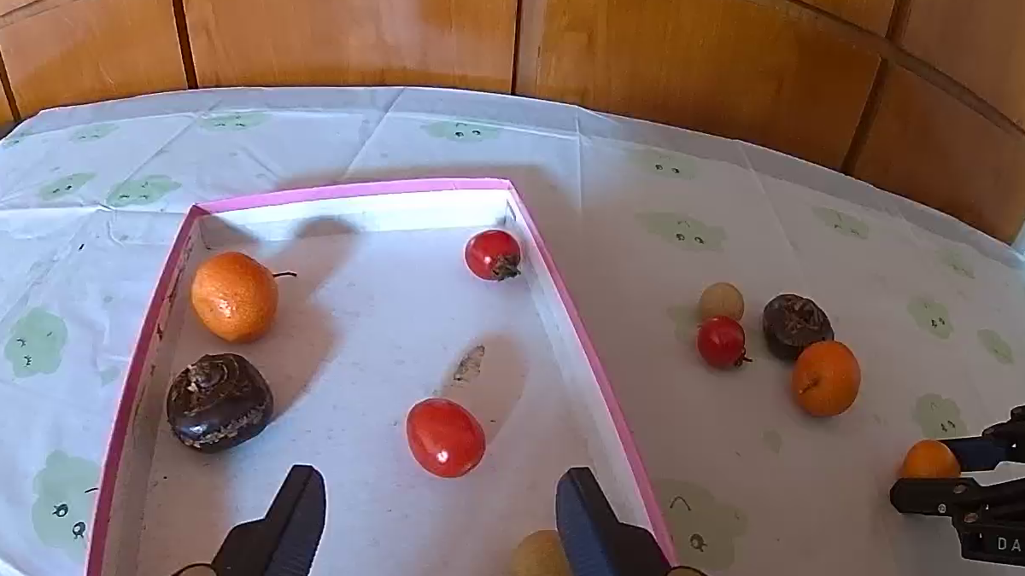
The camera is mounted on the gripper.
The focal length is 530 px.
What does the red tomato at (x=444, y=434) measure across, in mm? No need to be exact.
about 31 mm
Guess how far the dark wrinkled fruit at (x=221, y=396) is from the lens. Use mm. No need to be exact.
about 186 mm
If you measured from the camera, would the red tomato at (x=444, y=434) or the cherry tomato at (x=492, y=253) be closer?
the red tomato
